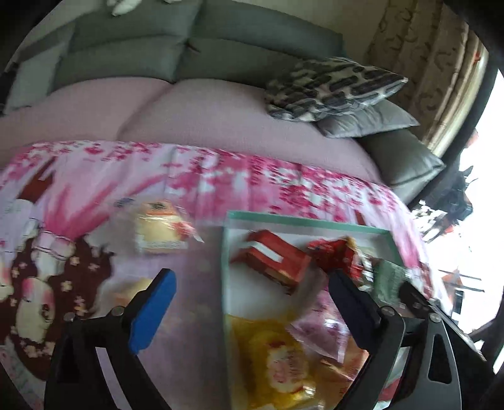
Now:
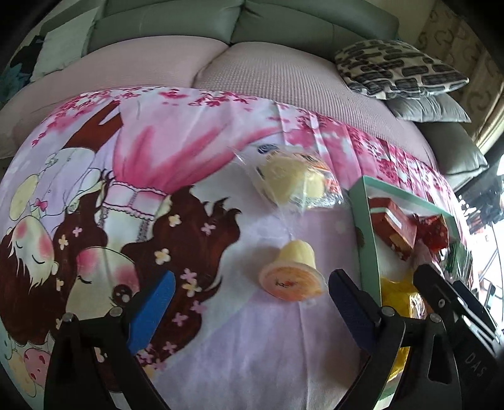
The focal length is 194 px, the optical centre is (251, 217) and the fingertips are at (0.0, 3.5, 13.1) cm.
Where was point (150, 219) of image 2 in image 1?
[61, 259]
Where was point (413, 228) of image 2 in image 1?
[301, 258]
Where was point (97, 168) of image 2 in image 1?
[35, 218]
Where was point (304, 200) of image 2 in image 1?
[144, 244]
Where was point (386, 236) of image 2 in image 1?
[262, 271]
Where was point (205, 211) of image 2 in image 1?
[91, 254]
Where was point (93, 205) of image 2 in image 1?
[30, 247]
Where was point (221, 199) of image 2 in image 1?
[104, 244]
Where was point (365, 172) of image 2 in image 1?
[254, 204]
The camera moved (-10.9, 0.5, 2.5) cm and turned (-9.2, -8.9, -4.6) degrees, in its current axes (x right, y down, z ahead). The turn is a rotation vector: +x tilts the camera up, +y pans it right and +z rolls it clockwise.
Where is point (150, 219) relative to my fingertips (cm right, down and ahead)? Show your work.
Match in image 1: (61, 259)
Lens distortion: too large to triangulate
Depth by eye ≈ 14.6 cm
Right of the camera ≈ -8.4 cm
Down from the camera ≈ 0.1 cm
From the fingertips = (right, down, depth) − fingertips = (-8.4, 0.1, 14.6) − (0.0, 3.5, 13.1) = (-8.4, -3.4, 1.5) cm
Between the fingers? no
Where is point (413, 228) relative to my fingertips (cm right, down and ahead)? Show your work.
Match in image 1: (301, 258)
Lens distortion: too large to triangulate
Depth by eye ≈ 17.0 cm
Right of the camera ≈ 19.3 cm
Down from the camera ≈ 1.3 cm
From the fingertips = (right, down, depth) − fingertips = (19.3, 1.3, 17.0) − (0.0, 3.5, 13.1) = (19.3, -2.2, 3.9) cm
Between the fingers? no
